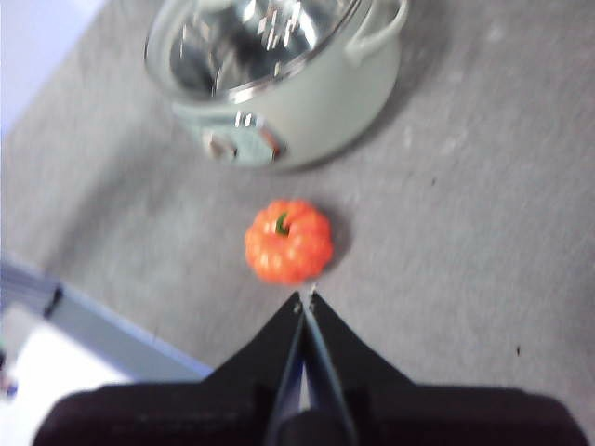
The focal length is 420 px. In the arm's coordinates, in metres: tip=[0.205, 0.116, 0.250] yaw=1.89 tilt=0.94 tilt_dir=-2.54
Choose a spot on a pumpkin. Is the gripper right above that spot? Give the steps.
Pumpkin: at (289, 241)
Spot straight below the gripper: (408, 398)
Error right in the image ≈ -0.084 m
Error up in the image ≈ 0.127 m
Image right, in the arm's axes = (cos(yaw), sin(yaw)) = (cos(1.89), sin(1.89)) = (-0.314, 0.949)
Image up, in the arm's axes = (-sin(yaw), cos(yaw)) = (-0.949, -0.314)
Move = error right * image right + error up * image up = -0.084 * (-0.314, 0.949) + 0.127 * (-0.949, -0.314) = (-0.094, -0.120) m
New position = tip + move = (0.205, 0.116) + (-0.094, -0.120) = (0.111, -0.004) m
Length of the move = sqrt((-0.094)^2 + (-0.120)^2) = 0.152 m
Lined up (within 0.02 m)? 0.152 >= 0.02, so no
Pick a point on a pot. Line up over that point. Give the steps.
Pot: at (284, 79)
Spot straight below the gripper: (408, 398)
Error right in the image ≈ -0.055 m
Error up in the image ≈ 0.225 m
Image right, in the arm's axes = (cos(yaw), sin(yaw)) = (cos(1.89), sin(1.89)) = (-0.314, 0.949)
Image up, in the arm's axes = (-sin(yaw), cos(yaw)) = (-0.949, -0.314)
Move = error right * image right + error up * image up = -0.055 * (-0.314, 0.949) + 0.225 * (-0.949, -0.314) = (-0.196, -0.123) m
New position = tip + move = (0.205, 0.116) + (-0.196, -0.123) = (0.009, -0.007) m
Length of the move = sqrt((-0.196)^2 + (-0.123)^2) = 0.231 m
Lined up before moving (within 0.02 m)? 0.231 >= 0.02, so no
